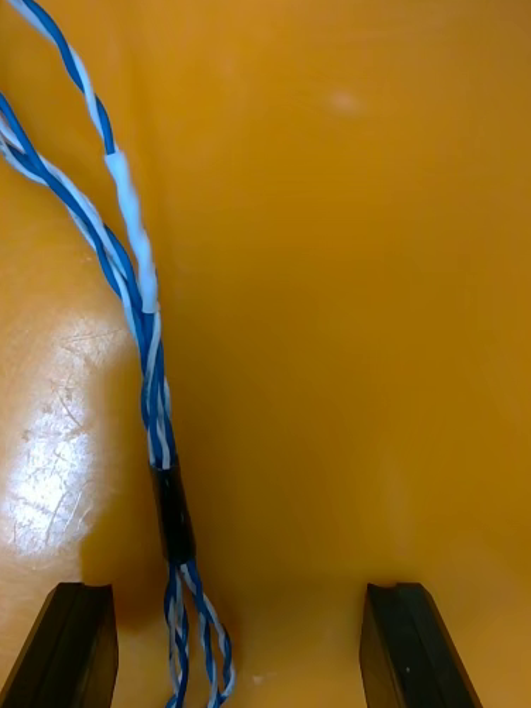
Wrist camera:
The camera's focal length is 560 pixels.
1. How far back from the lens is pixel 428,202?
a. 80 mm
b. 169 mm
a. 80 mm
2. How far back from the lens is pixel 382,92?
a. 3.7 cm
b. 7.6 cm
b. 7.6 cm
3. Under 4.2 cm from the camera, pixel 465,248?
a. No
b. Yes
a. No
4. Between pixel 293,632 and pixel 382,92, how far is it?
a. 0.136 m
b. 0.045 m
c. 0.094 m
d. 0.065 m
c. 0.094 m
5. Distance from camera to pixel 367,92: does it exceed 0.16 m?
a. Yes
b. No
b. No
